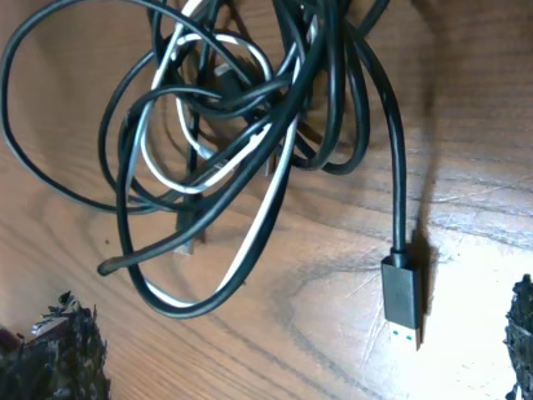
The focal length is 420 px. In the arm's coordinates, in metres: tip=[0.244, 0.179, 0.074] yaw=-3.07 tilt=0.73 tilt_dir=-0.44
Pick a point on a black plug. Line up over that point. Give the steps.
Black plug: at (401, 295)
Where the gripper would land: (432, 259)
Error right in the image ~ -0.010 m
Error up in the image ~ -0.016 m
Image right, in the arm's axes = (cos(yaw), sin(yaw)) = (cos(-3.07), sin(-3.07)) = (-0.997, -0.072)
Image up, in the arm's axes = (-sin(yaw), cos(yaw)) = (0.072, -0.997)
Move = error right * image right + error up * image up = -0.010 * (-0.997, -0.072) + (-0.016) * (0.072, -0.997) = (0.009, 0.017) m
Target = tip + move = (0.244, 0.179) + (0.009, 0.017) = (0.253, 0.196) m
Length of the move = sqrt(0.009**2 + 0.017**2) = 0.019 m
Lined up already (within 0.02 m)? 0.019 < 0.02, so yes
